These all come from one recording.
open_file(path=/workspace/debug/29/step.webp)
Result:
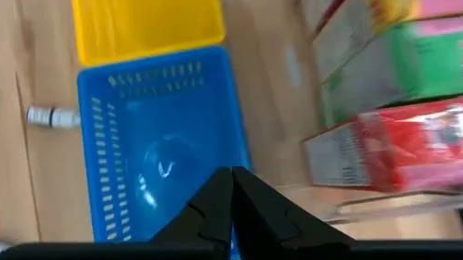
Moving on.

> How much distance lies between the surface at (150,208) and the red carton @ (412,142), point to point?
~7.8 inches
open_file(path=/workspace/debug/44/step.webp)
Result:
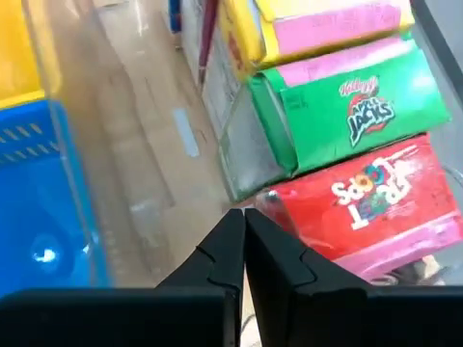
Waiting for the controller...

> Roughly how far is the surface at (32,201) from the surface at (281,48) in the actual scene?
~7.5 inches
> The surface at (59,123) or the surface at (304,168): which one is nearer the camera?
the surface at (304,168)
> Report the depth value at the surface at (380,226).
~4.3 inches
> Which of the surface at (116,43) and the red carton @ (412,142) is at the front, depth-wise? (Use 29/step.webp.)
the red carton @ (412,142)
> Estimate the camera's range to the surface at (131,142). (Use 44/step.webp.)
~8.9 inches
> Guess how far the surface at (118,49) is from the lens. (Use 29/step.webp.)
~10.9 inches
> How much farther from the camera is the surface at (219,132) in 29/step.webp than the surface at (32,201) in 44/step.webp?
2.4 inches
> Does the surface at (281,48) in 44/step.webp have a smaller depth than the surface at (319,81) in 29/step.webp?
yes
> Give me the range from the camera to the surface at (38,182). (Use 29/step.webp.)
~10.0 inches
